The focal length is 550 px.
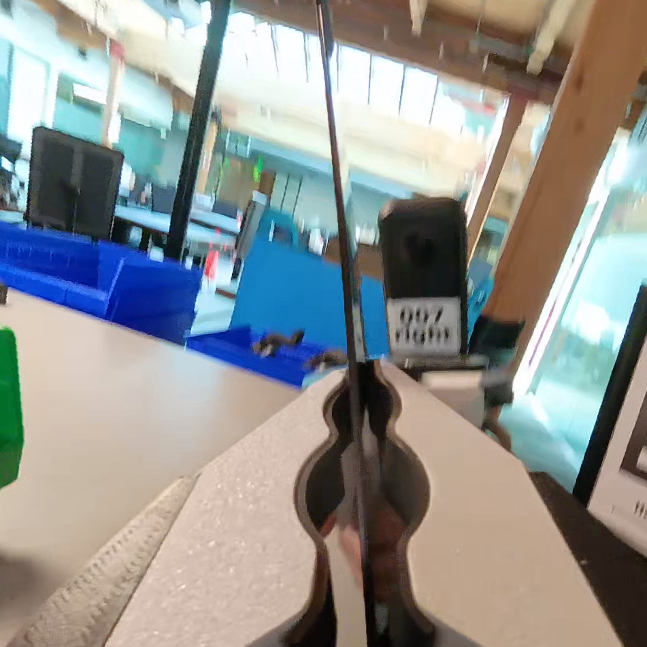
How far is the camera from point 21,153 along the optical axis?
4.946m

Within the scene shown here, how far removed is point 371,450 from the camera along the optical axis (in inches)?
5.24

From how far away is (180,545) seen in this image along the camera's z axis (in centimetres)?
7.8

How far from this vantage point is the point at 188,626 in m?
0.065

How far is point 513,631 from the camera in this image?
2.39 inches

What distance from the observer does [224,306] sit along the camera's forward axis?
5.914 feet
